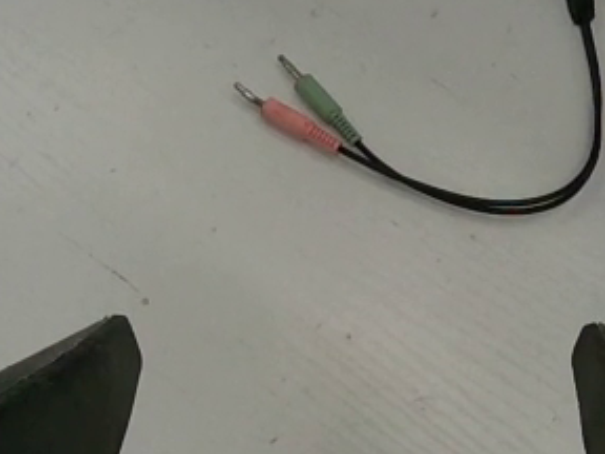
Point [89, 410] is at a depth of 0.130 m.
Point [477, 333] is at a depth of 0.286 m.
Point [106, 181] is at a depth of 0.314 m.
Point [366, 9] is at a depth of 0.332 m.
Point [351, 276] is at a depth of 0.296 m.
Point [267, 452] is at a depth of 0.277 m.
